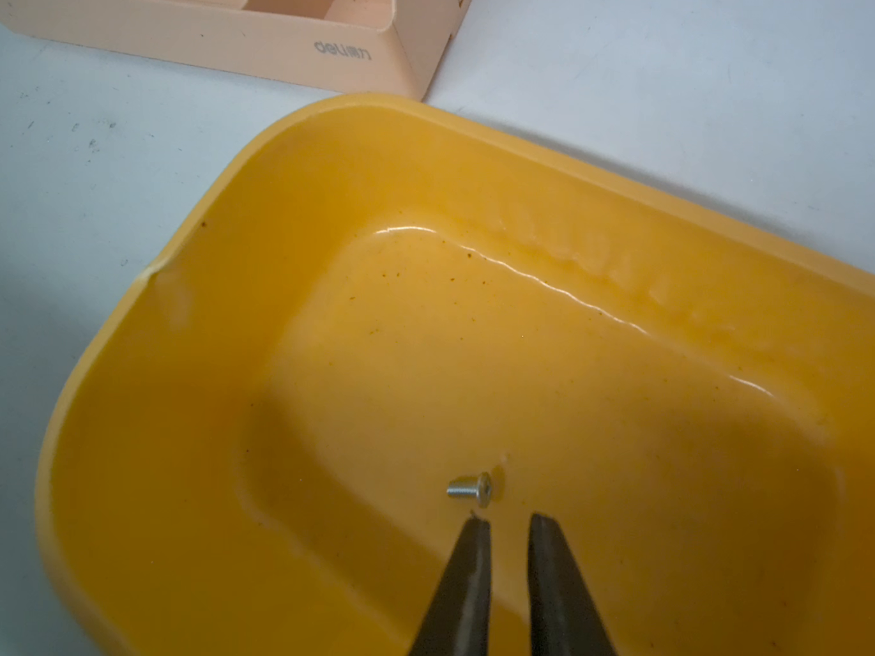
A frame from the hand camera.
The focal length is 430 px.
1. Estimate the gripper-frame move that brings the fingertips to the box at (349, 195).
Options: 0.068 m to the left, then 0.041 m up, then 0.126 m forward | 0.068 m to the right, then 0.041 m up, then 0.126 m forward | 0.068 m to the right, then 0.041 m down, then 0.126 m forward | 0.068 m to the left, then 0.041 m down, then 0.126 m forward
0.068 m to the left, then 0.041 m up, then 0.126 m forward
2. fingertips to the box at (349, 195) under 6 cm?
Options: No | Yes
No
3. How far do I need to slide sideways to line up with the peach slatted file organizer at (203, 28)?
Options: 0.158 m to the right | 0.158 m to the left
0.158 m to the left
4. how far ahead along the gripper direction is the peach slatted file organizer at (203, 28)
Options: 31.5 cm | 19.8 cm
19.8 cm
